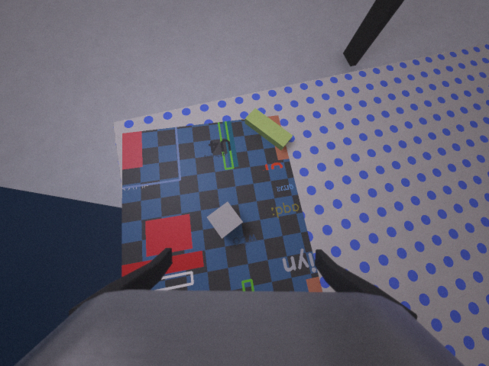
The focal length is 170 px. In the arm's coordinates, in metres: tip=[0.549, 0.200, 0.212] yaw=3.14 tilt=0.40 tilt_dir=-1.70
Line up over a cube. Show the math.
Cube: at (225, 219)
Spot straight below the gripper: (238, 240)
Offset right in the picture ~ -0.021 m
Offset up in the picture ~ 0.030 m
Picture right, in the arm's axes = (cos(yaw), sin(yaw)) = (cos(3.14), sin(3.14)) = (-1.000, 0.002)
Picture up, in the arm's axes = (-sin(yaw), cos(yaw)) = (-0.002, -1.000)
Move = offset right * picture right + offset up * picture up = -0.021 * (-1.000, 0.002) + 0.030 * (-0.002, -1.000) = (0.021, -0.030) m
New position = tip + move = (0.549, 0.200) + (0.021, -0.030) = (0.570, 0.170) m
Distance to move = sqrt(0.021**2 + (-0.030)**2) = 0.037 m
Lined up before the move (within 0.02 m)? 0.037 >= 0.02, so no
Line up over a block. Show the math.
Block: at (268, 129)
Spot straight below the gripper: (238, 240)
Offset right in the picture ~ 0.051 m
Offset up in the picture ~ 0.194 m
Picture right, in the arm's axes = (cos(yaw), sin(yaw)) = (cos(3.14), sin(3.14)) = (-1.000, 0.002)
Picture up, in the arm's axes = (-sin(yaw), cos(yaw)) = (-0.002, -1.000)
Move = offset right * picture right + offset up * picture up = 0.051 * (-1.000, 0.002) + 0.194 * (-0.002, -1.000) = (-0.051, -0.194) m
New position = tip + move = (0.549, 0.200) + (-0.051, -0.194) = (0.498, 0.006) m
Distance to move = sqrt((-0.051)**2 + (-0.194)**2) = 0.201 m
Lined up before the move (within 0.02 m)? 0.201 >= 0.02, so no
